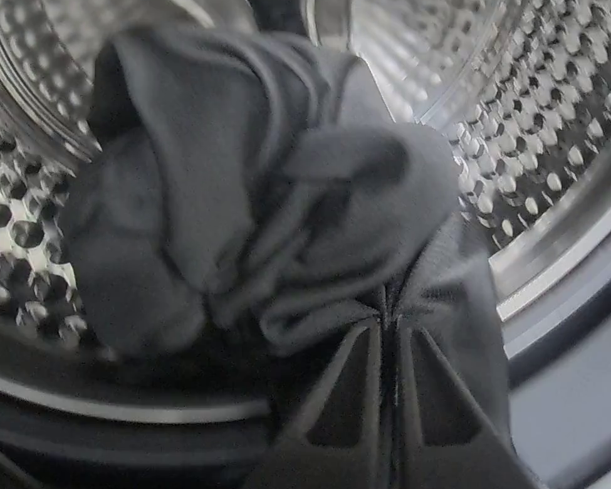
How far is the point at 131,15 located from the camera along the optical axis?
0.178 meters

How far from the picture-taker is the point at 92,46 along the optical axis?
191 millimetres

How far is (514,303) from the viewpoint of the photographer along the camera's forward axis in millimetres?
124

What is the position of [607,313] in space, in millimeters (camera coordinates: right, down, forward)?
(113, 36, 96)

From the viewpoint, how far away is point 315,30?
190 millimetres

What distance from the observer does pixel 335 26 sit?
7.56 inches

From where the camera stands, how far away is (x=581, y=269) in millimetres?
106

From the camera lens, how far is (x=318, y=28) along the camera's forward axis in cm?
19.0

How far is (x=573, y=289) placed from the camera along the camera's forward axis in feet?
0.348

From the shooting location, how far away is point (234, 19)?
180 mm
